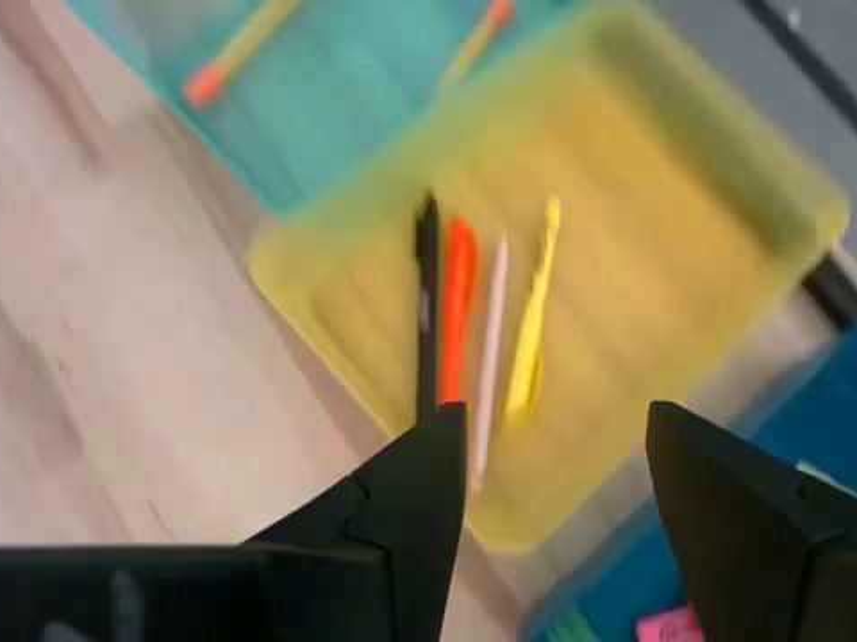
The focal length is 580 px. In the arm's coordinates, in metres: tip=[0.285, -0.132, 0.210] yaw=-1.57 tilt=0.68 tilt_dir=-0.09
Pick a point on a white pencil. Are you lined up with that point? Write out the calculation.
White pencil: pixel (482, 428)
Where the gripper would land if lowered vertically: (504, 479)
Error right in the image ≈ -0.012 m
Error up in the image ≈ 0.026 m
Image right, in the arm's axes = (cos(yaw), sin(yaw)) = (cos(-1.57), sin(-1.57)) = (0.001, -1.000)
Image up, in the arm's axes = (-sin(yaw), cos(yaw)) = (1.000, 0.001)
Move = error right * image right + error up * image up = -0.012 * (0.001, -1.000) + 0.026 * (1.000, 0.001) = (0.026, 0.012) m
New position = tip + move = (0.285, -0.132) + (0.026, 0.012) = (0.311, -0.120) m
Length of the move = sqrt(0.026^2 + 0.012^2) = 0.029 m
Lined up (within 0.02 m)? 0.029 >= 0.02, so no
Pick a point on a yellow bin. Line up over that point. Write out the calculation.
Yellow bin: pixel (600, 123)
Where the gripper would land if lowered vertically: (504, 479)
Error right in the image ≈ 0.061 m
Error up in the image ≈ 0.228 m
Image right, in the arm's axes = (cos(yaw), sin(yaw)) = (cos(-1.57), sin(-1.57)) = (0.001, -1.000)
Image up, in the arm's axes = (-sin(yaw), cos(yaw)) = (1.000, 0.001)
Move = error right * image right + error up * image up = 0.061 * (0.001, -1.000) + 0.228 * (1.000, 0.001) = (0.228, -0.061) m
New position = tip + move = (0.285, -0.132) + (0.228, -0.061) = (0.513, -0.193) m
Length of the move = sqrt(0.228^2 + (-0.061)^2) = 0.236 m
Already lined up (within 0.02 m)? 0.236 >= 0.02, so no
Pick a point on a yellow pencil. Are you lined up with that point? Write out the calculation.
Yellow pencil: pixel (213, 77)
Where the gripper would land if lowered vertically: (504, 479)
Error right in the image ≈ -0.186 m
Error up in the image ≈ 0.240 m
Image right, in the arm's axes = (cos(yaw), sin(yaw)) = (cos(-1.57), sin(-1.57)) = (0.001, -1.000)
Image up, in the arm's axes = (-sin(yaw), cos(yaw)) = (1.000, 0.001)
Move = error right * image right + error up * image up = -0.186 * (0.001, -1.000) + 0.240 * (1.000, 0.001) = (0.240, 0.186) m
New position = tip + move = (0.285, -0.132) + (0.240, 0.186) = (0.525, 0.054) m
Length of the move = sqrt(0.240^2 + 0.186^2) = 0.304 m
Lined up (within 0.02 m)? 0.304 >= 0.02, so no
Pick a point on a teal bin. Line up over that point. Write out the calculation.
Teal bin: pixel (331, 90)
Where the gripper would land if lowered vertically: (504, 479)
Error right in the image ≈ -0.114 m
Error up in the image ≈ 0.240 m
Image right, in the arm's axes = (cos(yaw), sin(yaw)) = (cos(-1.57), sin(-1.57)) = (0.001, -1.000)
Image up, in the arm's axes = (-sin(yaw), cos(yaw)) = (1.000, 0.001)
Move = error right * image right + error up * image up = -0.114 * (0.001, -1.000) + 0.240 * (1.000, 0.001) = (0.240, 0.114) m
New position = tip + move = (0.285, -0.132) + (0.240, 0.114) = (0.525, -0.018) m
Length of the move = sqrt(0.240^2 + 0.114^2) = 0.266 m
Already lined up (within 0.02 m)? 0.266 >= 0.02, so no
